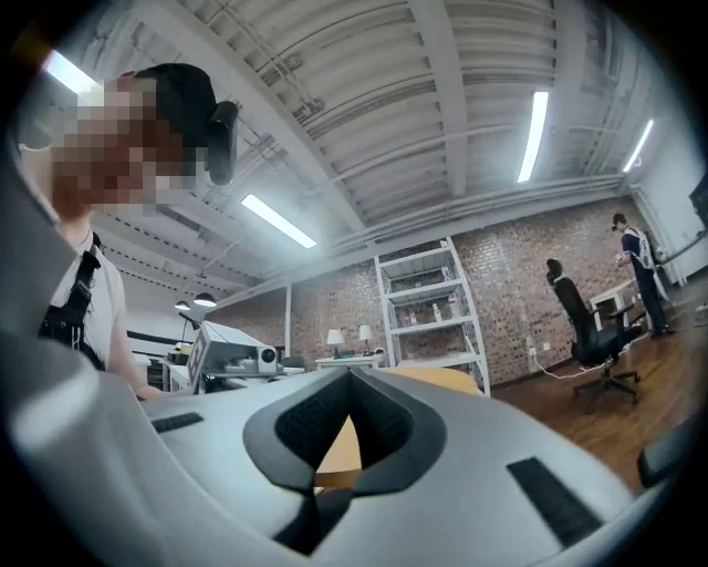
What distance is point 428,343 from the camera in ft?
6.778

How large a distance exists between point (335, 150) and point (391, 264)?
4.974ft

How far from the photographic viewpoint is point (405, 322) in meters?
2.276

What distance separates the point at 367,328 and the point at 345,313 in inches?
33.81

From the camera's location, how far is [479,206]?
198.5cm

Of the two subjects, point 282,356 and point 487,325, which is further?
point 282,356

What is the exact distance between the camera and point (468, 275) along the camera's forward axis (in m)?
2.096

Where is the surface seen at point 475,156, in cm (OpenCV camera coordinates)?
(166.2, -169.1, 162.8)

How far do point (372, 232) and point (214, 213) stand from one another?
249.4 cm

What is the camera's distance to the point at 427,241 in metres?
2.502

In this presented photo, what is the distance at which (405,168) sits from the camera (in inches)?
74.68

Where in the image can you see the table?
(433,381)

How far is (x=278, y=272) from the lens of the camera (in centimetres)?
350.9

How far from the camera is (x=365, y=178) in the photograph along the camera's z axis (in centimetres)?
202.1

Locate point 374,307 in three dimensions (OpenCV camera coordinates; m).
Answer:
(0.344, 0.396, 2.542)

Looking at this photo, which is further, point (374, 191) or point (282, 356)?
point (282, 356)

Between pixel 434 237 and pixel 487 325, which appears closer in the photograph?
pixel 487 325

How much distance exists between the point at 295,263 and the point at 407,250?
207.9 cm
